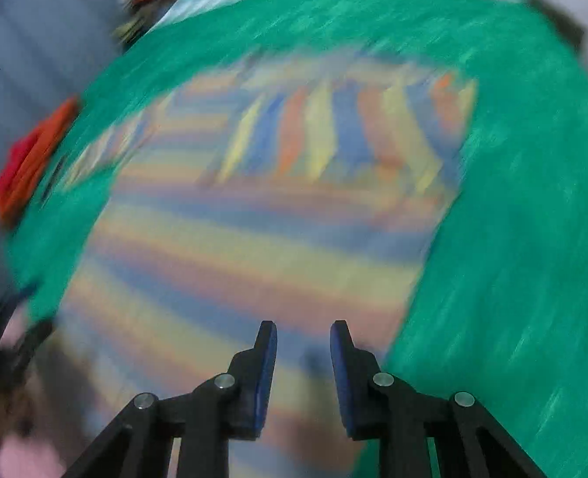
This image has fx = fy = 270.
Prompt: Okay, the point at (469, 68) versus the point at (273, 405): which one's closer to the camera?
Response: point at (273, 405)

Prompt: Estimate depth: the point at (119, 157). Give it in cm. Leave out the unit.
Response: 36.1

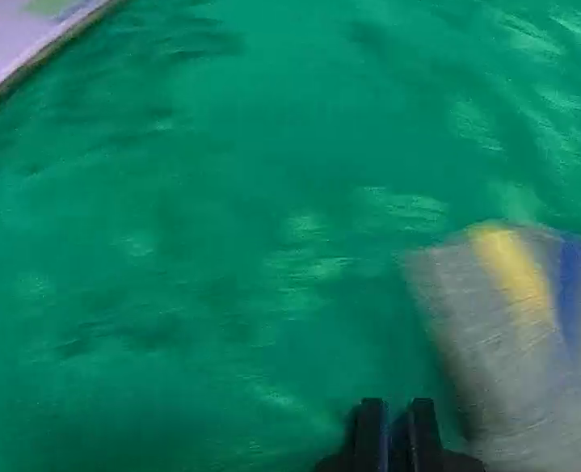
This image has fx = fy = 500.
Prompt: Okay, the point at (297, 433) versus the point at (170, 189): which one's closer to the camera?
Response: point at (297, 433)

Prompt: Estimate depth: the point at (365, 191). Give it in cm. Leave out the unit.
Response: 12.9

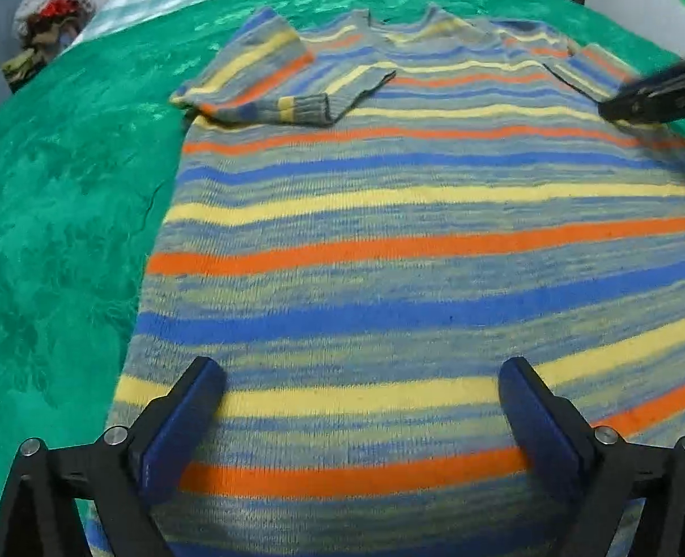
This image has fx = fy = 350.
Prompt: Okay, the point at (197, 148) versus the point at (379, 375): which one's closer to the camera?
Response: point at (379, 375)

Prompt: Estimate depth: the point at (259, 340). Give it in cm. Leave out the unit.
Response: 10.6

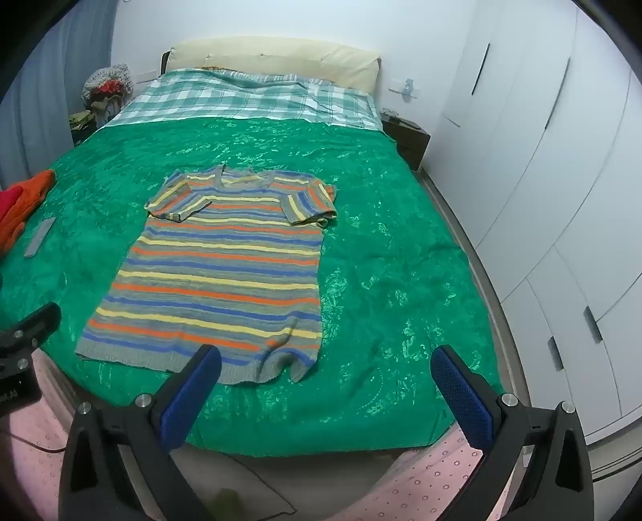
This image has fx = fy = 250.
Prompt: Okay, the point at (391, 93) versus the point at (352, 480): which one's closer to the camera?
Response: point at (352, 480)

Prompt: Estimate depth: the point at (426, 81). Give it in cm. Leave out the unit.
Response: 136.9

